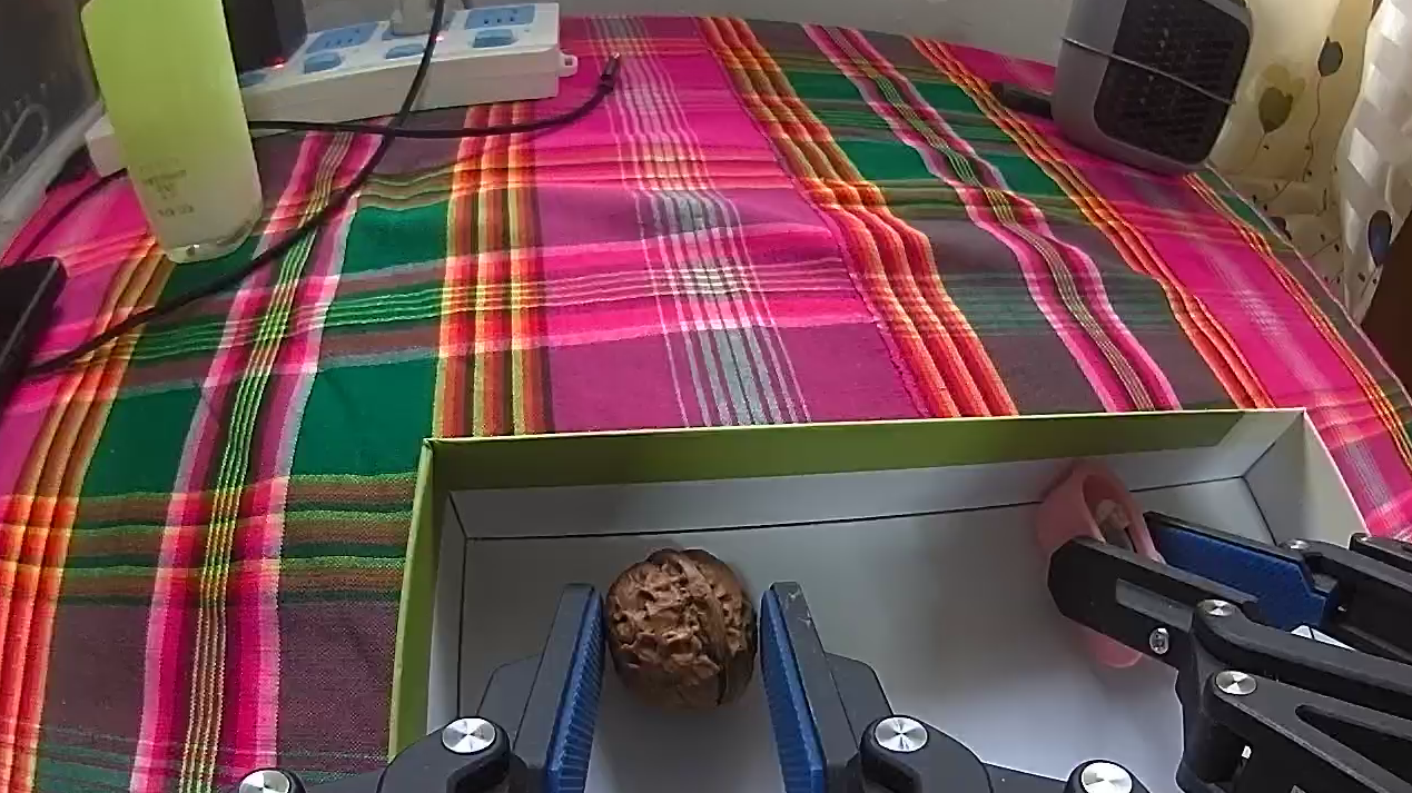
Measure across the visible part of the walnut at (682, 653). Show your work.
True span ≈ 2.8 cm
Opposite edges: (682, 551), (682, 709)
Span in the image = 709 − 551 = 158 px
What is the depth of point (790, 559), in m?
0.147
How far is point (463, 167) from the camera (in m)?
0.237
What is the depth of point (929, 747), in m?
0.073
